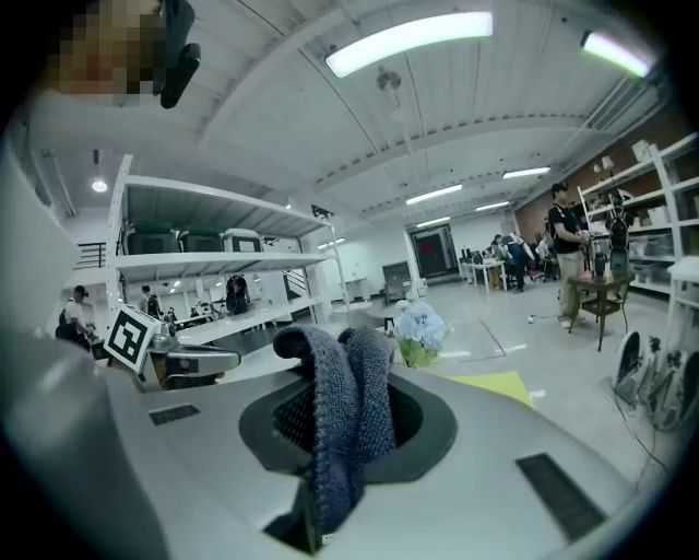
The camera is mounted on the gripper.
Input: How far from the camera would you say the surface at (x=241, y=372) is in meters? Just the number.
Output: 0.99
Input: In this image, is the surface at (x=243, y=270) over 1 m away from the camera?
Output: yes
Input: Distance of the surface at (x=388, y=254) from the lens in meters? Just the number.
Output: 5.17
